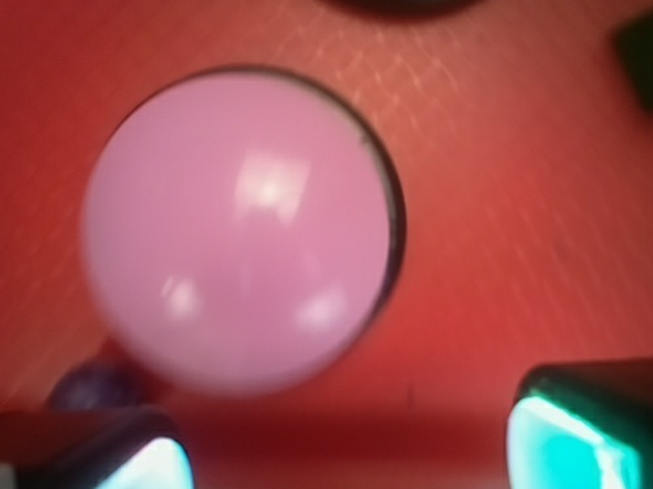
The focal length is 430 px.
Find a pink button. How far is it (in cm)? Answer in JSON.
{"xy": [244, 233], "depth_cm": 9.7}
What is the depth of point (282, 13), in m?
0.12
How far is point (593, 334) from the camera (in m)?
0.15
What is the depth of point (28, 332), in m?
0.13
